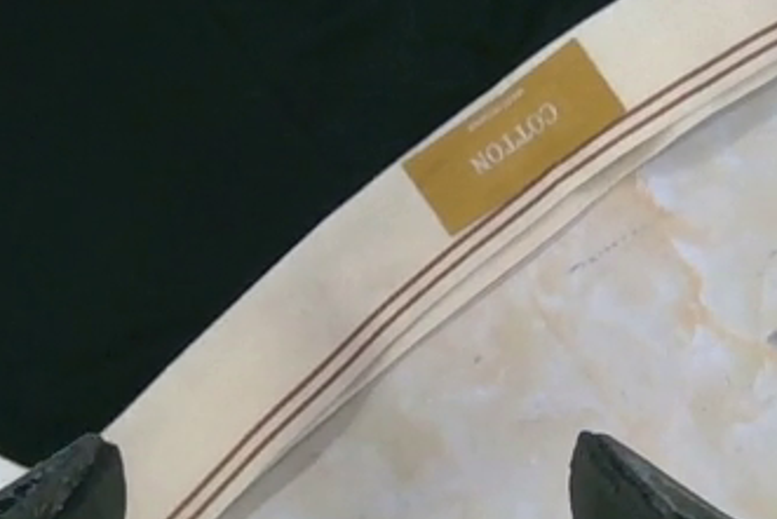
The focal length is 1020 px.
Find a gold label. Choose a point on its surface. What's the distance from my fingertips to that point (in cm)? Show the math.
Where the fingertips would meet: pixel (347, 457), depth ~ 14.9 cm
Gold label: pixel (557, 109), depth ~ 26.1 cm
Ahead = object depth - fingertip depth = 26.1 - 14.9 = 11.2 cm
Right of the fingertips ~ 5.1 cm
Down from the fingertips ~ -7.4 cm
Total distance = sqrt(ahead**2 + right**2 + down**2) = sqrt(11.2**2 + 5.1**2 + (-7.4)**2) = 14.4 cm
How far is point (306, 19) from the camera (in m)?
0.266
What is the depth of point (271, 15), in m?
0.266
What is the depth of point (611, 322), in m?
0.268
